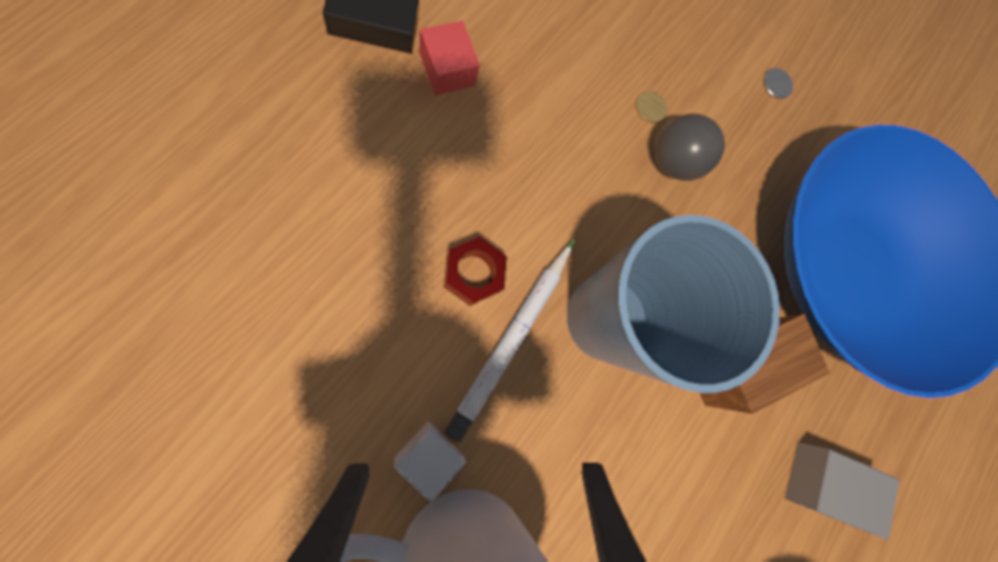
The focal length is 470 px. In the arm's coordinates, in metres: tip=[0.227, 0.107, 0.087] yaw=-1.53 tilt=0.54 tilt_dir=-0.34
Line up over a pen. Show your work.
Pen: pixel (506, 348)
Spot straight below the gripper: (443, 418)
Offset right in the image ≈ 0.033 m
Offset up in the image ≈ 0.037 m
Image right, in the arm's axes = (cos(yaw), sin(yaw)) = (cos(-1.53), sin(-1.53)) = (0.041, -0.999)
Image up, in the arm's axes = (-sin(yaw), cos(yaw)) = (0.999, 0.041)
Move = offset right × image right + offset up × image up = 0.033 × (0.041, -0.999) + 0.037 × (0.999, 0.041) = (0.038, -0.031) m
Goal = tip + move = (0.227, 0.107) + (0.038, -0.031) = (0.265, 0.076) m
Distance to move = √(0.038² + (-0.031)²) = 0.049 m
Lined up to begin with (within 0.02 m)? 0.049 ≥ 0.02, so no
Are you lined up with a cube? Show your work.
Cube: pixel (429, 461)
Spot straight below the gripper: (443, 418)
Offset right in the image ≈ -0.009 m
Offset up in the image ≈ -0.017 m
Image right, in the arm's axes = (cos(yaw), sin(yaw)) = (cos(-1.53), sin(-1.53)) = (0.041, -0.999)
Image up, in the arm's axes = (-sin(yaw), cos(yaw)) = (0.999, 0.041)
Move = offset right × image right + offset up × image up = -0.009 × (0.041, -0.999) + (-0.017) × (0.999, 0.041) = (-0.017, 0.008) m
Goal = tip + move = (0.227, 0.107) + (-0.017, 0.008) = (0.210, 0.115) m
Distance to move = √((-0.017)² + 0.008²) = 0.019 m
Lined up (within 0.02 m)? 0.019 < 0.02, so yes
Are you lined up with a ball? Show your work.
Ball: pixel (690, 147)
Spot straight below the gripper: (443, 418)
Offset right in the image ≈ 0.136 m
Offset up in the image ≈ 0.150 m
Image right, in the arm's axes = (cos(yaw), sin(yaw)) = (cos(-1.53), sin(-1.53)) = (0.041, -0.999)
Image up, in the arm's axes = (-sin(yaw), cos(yaw)) = (0.999, 0.041)
Move = offset right × image right + offset up × image up = 0.136 × (0.041, -0.999) + 0.150 × (0.999, 0.041) = (0.155, -0.130) m
Goal = tip + move = (0.227, 0.107) + (0.155, -0.130) = (0.382, -0.023) m
Distance to move = √(0.155² + (-0.130)²) = 0.202 m
Lined up (within 0.02 m)? 0.202 ≥ 0.02, so no
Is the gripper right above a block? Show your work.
Block: pixel (778, 372)
Spot straight below the gripper: (443, 418)
Offset right in the image ≈ 0.177 m
Offset up in the image ≈ 0.023 m
Image right, in the arm's axes = (cos(yaw), sin(yaw)) = (cos(-1.53), sin(-1.53)) = (0.041, -0.999)
Image up, in the arm's axes = (-sin(yaw), cos(yaw)) = (0.999, 0.041)
Move = offset right × image right + offset up × image up = 0.177 × (0.041, -0.999) + 0.023 × (0.999, 0.041) = (0.030, -0.176) m
Goal = tip + move = (0.227, 0.107) + (0.030, -0.176) = (0.257, -0.069) m
Distance to move = √(0.030² + (-0.176)²) = 0.179 m
Lined up (within 0.02 m)? 0.179 ≥ 0.02, so no
